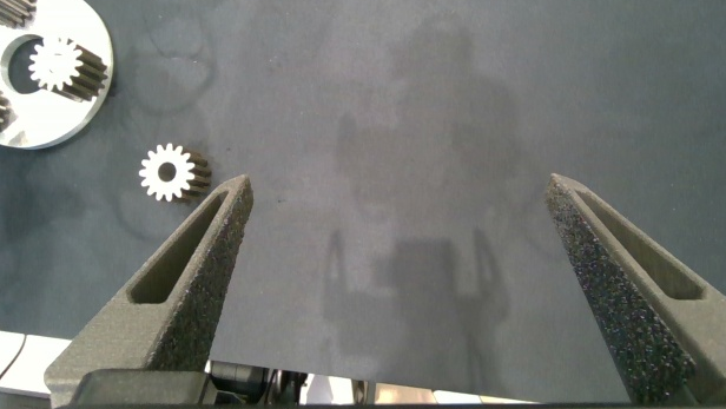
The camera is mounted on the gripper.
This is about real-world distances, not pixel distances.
Operator: So how far is the point at 171,144 from the point at 698,389? Round it.
Robot: 33 centimeters
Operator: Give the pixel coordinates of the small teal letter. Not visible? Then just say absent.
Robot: absent
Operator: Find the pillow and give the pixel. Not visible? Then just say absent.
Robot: absent
Operator: Does this frame include the plate? Yes or no?
Robot: Yes
